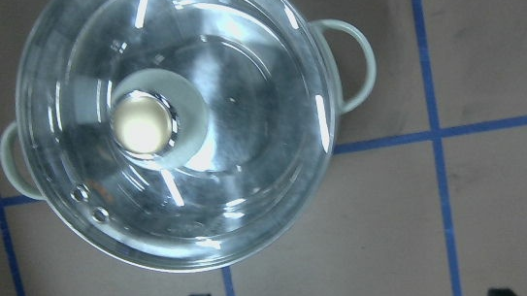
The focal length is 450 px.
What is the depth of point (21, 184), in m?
0.369
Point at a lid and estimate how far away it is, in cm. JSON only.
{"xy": [178, 117], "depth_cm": 28.7}
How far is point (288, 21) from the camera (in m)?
0.338
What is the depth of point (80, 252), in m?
0.494
